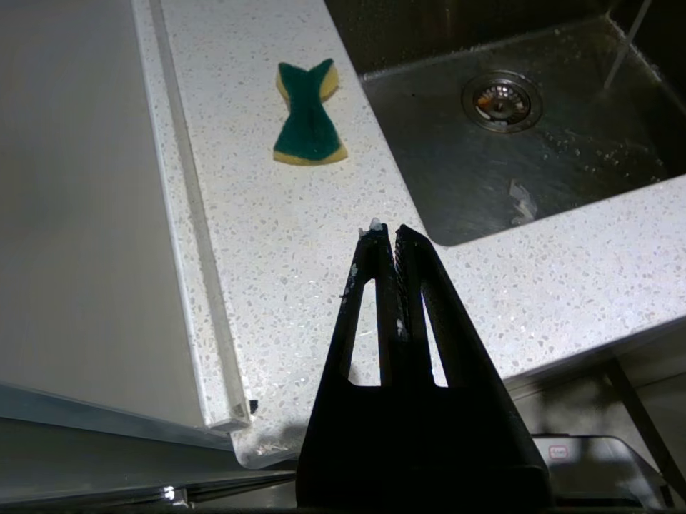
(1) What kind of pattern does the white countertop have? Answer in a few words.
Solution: Small grey speckles
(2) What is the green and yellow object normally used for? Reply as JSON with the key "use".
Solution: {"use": "scrubbing and washing dishes"}
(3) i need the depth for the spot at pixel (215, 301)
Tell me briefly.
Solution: Around 30.4 centimeters.
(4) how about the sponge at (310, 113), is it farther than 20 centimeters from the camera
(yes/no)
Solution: yes
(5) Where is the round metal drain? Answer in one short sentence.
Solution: The drain is in the bottom of the sink.
